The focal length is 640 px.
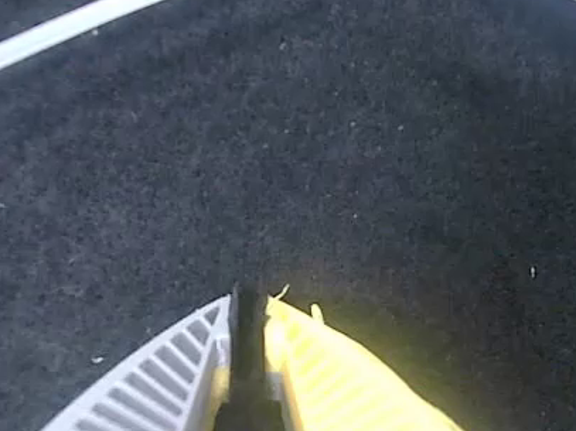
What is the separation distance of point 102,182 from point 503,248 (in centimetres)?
8.2

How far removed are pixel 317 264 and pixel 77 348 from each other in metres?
0.05

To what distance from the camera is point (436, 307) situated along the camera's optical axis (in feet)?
0.43

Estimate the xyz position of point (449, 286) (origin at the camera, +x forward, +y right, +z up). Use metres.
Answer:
(0.132, 0.033, -0.015)

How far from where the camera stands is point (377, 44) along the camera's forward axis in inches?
5.09

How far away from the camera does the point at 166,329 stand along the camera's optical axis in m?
0.12

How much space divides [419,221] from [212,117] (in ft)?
0.15

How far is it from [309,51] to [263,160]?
2.3 centimetres

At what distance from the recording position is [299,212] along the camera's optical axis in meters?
0.13

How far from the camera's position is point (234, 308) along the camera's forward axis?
12.2 centimetres

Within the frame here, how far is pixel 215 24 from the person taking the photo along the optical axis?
12.5 cm

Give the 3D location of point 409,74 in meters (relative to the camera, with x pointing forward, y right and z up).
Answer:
(0.130, 0.025, 0.029)

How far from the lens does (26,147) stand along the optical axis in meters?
0.12

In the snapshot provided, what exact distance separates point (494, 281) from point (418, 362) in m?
0.02

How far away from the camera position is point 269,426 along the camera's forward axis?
123 mm

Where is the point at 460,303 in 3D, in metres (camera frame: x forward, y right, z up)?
(0.133, 0.036, -0.018)

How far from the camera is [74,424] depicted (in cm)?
9.1

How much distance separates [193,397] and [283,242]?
4.0 centimetres
